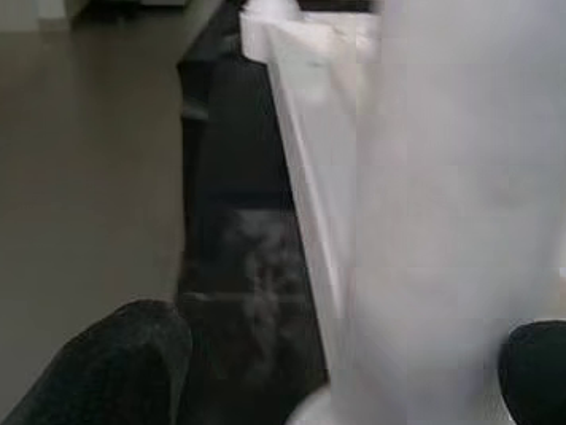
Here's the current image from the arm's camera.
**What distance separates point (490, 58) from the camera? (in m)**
Looks like 0.082 m.

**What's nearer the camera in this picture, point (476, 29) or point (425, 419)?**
It's point (476, 29).

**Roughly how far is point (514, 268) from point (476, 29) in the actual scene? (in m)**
Looks like 0.035 m.

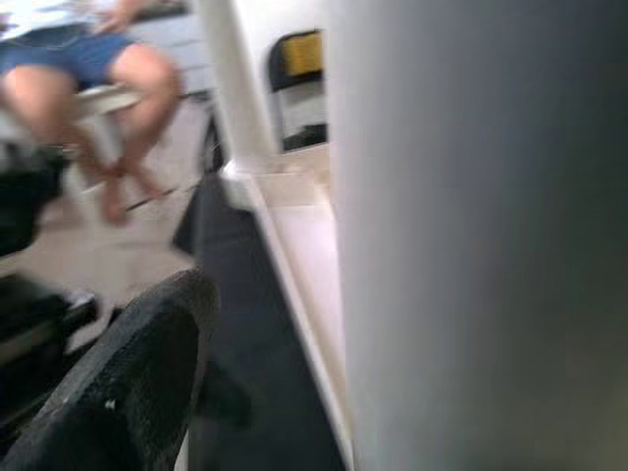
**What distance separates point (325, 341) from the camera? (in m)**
Looks like 0.196 m.

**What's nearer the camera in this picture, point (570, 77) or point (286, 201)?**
It's point (570, 77).

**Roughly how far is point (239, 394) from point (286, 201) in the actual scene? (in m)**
Looks like 0.161 m.

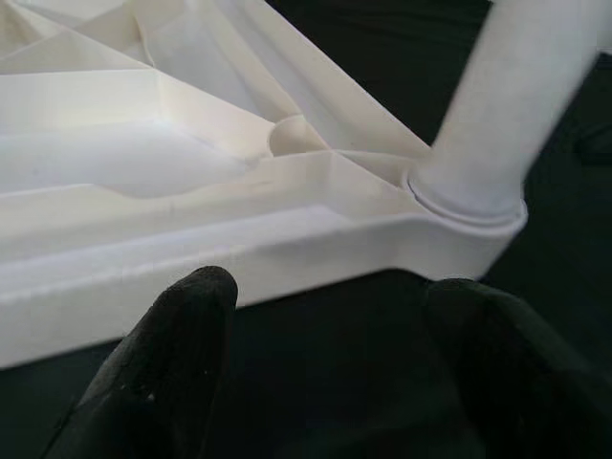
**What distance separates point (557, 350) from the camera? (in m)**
Looks like 0.065 m.

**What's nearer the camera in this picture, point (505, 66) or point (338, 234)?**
It's point (505, 66).

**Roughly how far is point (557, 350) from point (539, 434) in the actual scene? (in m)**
Looks like 0.014 m.

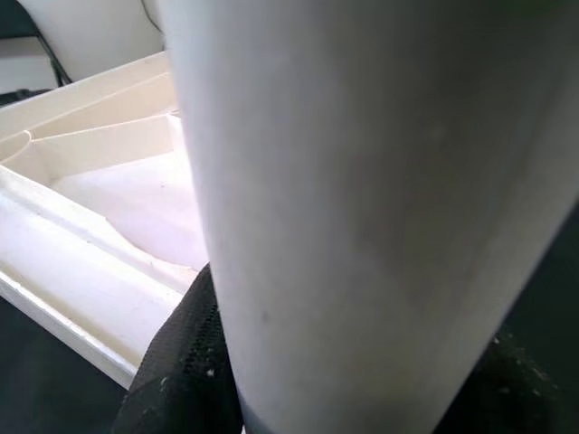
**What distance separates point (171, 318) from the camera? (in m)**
Looks like 0.068 m.

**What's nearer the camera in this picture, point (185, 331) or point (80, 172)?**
It's point (185, 331).

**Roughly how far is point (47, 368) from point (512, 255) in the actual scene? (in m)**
Looks like 0.174 m.

